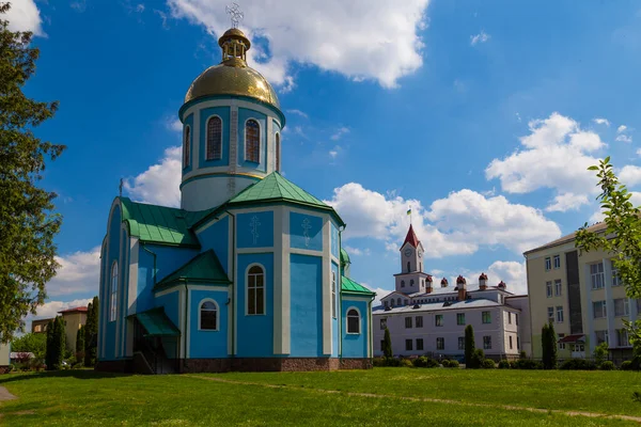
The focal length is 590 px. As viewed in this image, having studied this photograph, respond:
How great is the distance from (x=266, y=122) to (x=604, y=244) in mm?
26457

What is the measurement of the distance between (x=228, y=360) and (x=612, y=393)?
49.2 ft

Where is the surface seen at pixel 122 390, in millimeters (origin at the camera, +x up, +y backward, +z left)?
(-4669, -15547, 5233)

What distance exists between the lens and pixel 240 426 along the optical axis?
30.0ft

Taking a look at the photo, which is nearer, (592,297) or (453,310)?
(592,297)

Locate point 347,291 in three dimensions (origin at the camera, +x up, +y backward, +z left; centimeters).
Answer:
(-370, -2777, -128)

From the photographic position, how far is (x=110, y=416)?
35.0 feet

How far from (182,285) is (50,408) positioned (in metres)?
11.8

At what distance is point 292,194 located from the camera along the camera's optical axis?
2567 centimetres

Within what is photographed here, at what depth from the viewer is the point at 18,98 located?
18.4 meters

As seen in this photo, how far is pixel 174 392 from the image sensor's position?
14508mm

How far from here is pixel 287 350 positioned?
918 inches

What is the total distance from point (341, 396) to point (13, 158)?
12514mm

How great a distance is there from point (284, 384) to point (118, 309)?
1378cm

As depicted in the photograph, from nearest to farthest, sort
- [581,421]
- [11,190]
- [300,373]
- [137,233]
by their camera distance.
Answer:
[581,421] < [11,190] < [300,373] < [137,233]

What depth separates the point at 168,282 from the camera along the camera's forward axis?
82.5 ft

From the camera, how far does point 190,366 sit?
2341cm

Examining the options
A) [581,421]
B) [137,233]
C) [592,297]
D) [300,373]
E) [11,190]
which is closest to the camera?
[581,421]

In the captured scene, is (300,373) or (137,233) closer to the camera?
(300,373)

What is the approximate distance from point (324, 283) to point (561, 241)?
28607mm

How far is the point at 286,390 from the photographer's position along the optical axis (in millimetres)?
14727

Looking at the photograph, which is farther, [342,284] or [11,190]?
[342,284]

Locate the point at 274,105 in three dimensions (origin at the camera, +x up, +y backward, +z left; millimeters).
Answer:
(5865, -31844, 2513)
